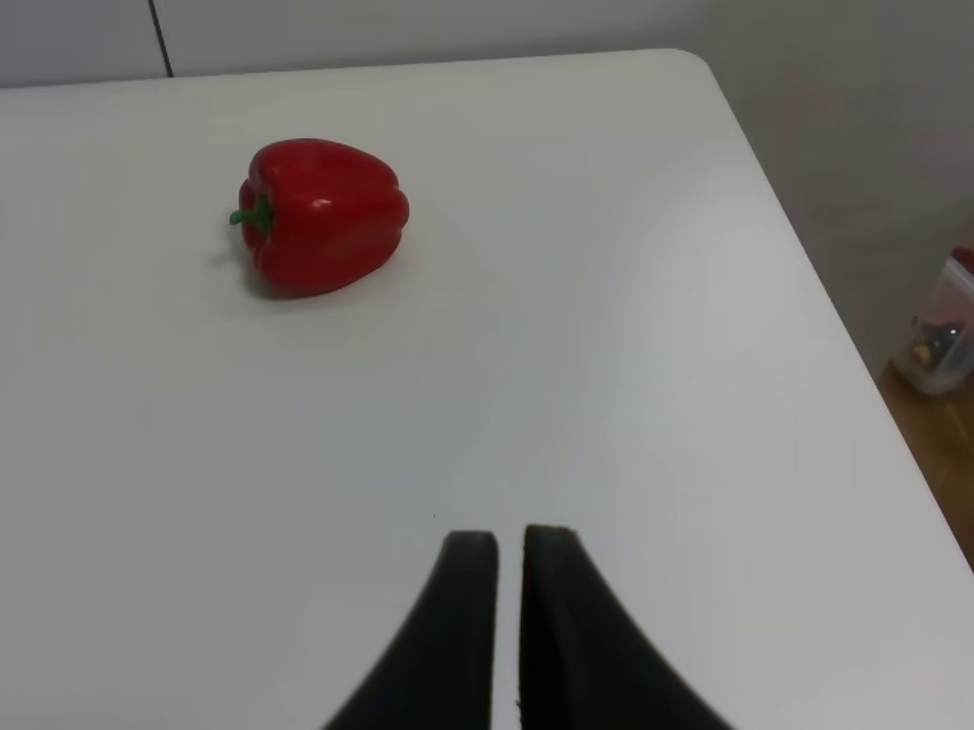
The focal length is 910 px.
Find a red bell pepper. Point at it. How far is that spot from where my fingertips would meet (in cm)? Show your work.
Where the fingertips would meet: at (519, 606), depth ≈ 12.0 cm
Red bell pepper: at (323, 213), depth ≈ 48.3 cm
Ahead = object depth - fingertip depth = 48.3 - 12.0 = 36.3 cm
Right of the fingertips ≈ -8.9 cm
Down from the fingertips ≈ -11.4 cm
Total distance = sqrt(ahead^2 + right^2 + down^2) = sqrt(36.3^2 + (-8.9)^2 + (-11.4)^2) = 39.1 cm
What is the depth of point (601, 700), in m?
0.079
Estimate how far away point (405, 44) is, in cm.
65.8
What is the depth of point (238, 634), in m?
0.396
